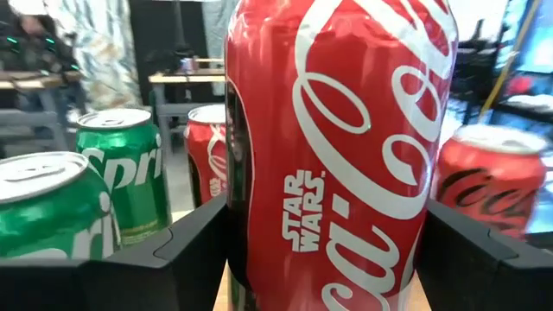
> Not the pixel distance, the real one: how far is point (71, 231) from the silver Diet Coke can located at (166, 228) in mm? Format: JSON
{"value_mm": null}
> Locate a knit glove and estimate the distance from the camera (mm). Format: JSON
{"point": null, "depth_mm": null}
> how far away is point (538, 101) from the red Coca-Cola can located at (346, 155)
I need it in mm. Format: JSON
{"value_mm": 2585}
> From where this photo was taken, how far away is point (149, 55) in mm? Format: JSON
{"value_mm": 3378}
